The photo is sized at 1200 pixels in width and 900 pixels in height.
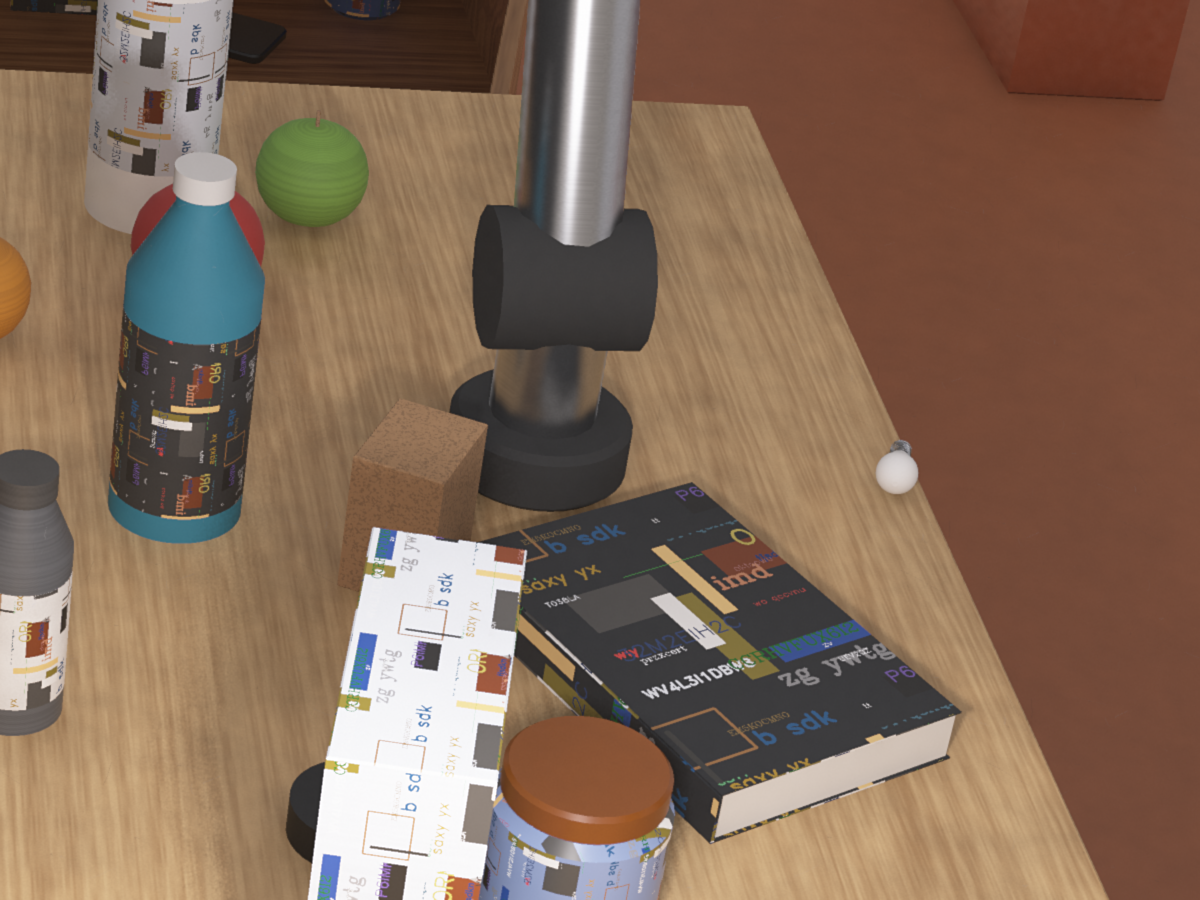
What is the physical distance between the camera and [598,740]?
1.440 m

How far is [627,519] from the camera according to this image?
68.34 inches

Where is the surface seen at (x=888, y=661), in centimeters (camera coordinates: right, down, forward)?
(14.2, 10.4, 166.2)

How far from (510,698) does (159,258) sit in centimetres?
27.4

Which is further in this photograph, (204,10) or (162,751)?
(204,10)

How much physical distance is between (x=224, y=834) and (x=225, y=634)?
153 millimetres

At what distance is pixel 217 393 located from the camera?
5.472 feet

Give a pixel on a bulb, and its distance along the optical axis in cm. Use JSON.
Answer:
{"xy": [897, 469], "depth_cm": 183.4}

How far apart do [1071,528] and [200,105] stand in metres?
1.752

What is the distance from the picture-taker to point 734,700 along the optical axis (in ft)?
5.302

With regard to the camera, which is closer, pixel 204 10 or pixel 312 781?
pixel 312 781

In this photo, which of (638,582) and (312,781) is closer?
(312,781)

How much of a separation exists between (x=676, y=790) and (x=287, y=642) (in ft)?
0.697

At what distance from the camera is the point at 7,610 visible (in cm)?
152.2

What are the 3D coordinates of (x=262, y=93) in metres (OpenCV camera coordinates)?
(-0.214, -0.227, 2.145)

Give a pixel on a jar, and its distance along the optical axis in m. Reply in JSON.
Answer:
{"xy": [579, 814], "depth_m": 1.396}

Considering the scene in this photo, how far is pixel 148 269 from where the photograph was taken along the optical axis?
164.3 cm

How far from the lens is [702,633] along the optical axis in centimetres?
165.9

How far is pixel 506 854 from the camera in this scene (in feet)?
4.652
